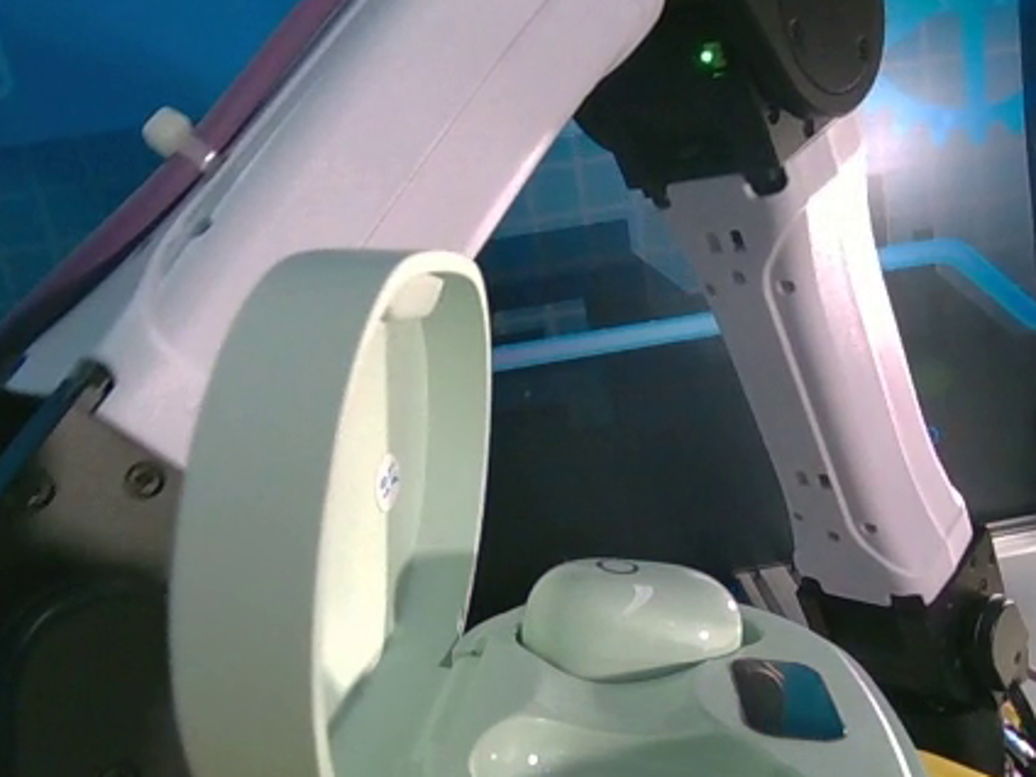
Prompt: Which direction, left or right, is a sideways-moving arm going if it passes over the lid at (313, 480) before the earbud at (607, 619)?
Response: right

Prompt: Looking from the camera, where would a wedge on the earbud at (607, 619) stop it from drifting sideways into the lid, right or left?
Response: left

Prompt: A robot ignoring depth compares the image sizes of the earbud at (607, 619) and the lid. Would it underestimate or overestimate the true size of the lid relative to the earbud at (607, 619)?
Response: overestimate

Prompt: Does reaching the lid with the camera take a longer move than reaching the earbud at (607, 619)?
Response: no

